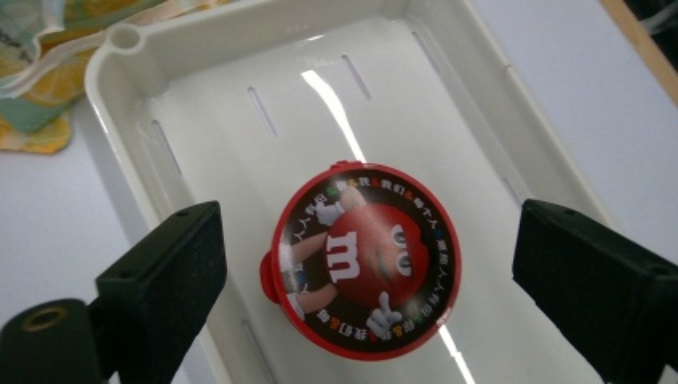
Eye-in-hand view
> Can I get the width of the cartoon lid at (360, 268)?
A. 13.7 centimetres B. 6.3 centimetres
B
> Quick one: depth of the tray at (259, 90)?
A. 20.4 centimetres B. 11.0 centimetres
A
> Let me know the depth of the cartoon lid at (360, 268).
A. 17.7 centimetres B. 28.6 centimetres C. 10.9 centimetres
C
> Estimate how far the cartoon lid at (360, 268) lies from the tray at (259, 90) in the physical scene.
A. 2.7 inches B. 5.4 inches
B
